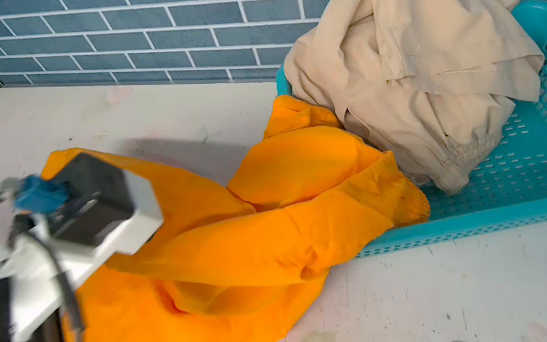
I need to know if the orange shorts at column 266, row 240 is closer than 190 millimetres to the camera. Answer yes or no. No.
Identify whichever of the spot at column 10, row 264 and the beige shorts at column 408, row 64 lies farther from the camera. The beige shorts at column 408, row 64.
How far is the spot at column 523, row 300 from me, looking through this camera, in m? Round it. 0.37 metres.
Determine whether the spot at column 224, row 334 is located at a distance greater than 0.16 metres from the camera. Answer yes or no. Yes.
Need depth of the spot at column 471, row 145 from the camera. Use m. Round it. 0.40 metres.
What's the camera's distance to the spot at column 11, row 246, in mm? 206 millimetres.
